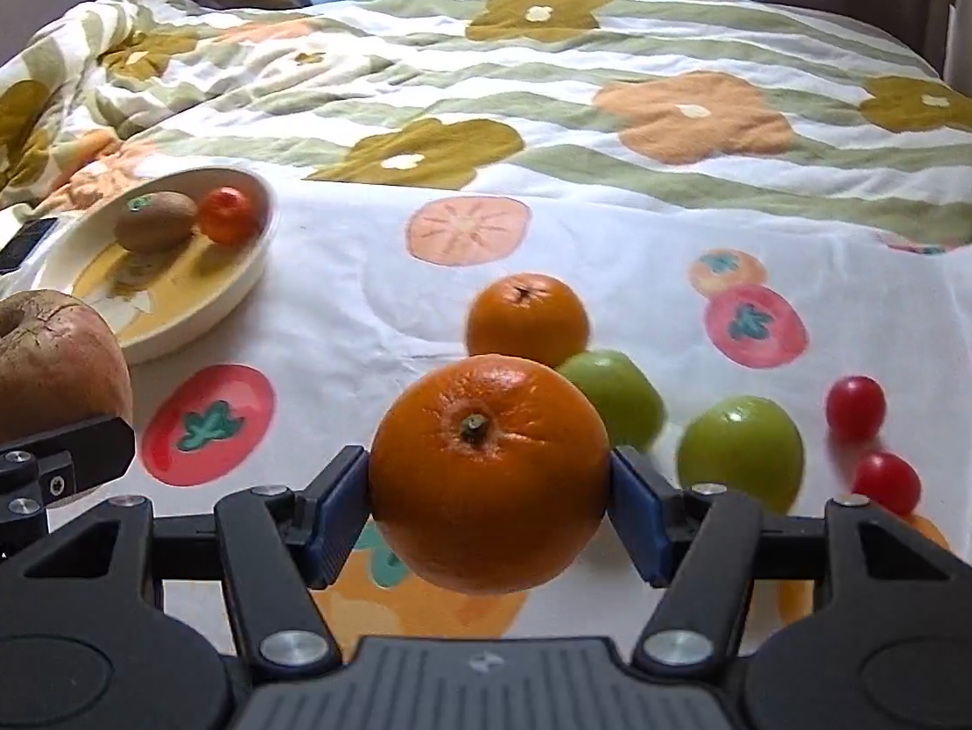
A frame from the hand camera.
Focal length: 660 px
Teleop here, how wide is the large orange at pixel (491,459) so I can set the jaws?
0.047 m
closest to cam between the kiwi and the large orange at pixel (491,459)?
The large orange
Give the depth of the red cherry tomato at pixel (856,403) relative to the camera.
0.261 m
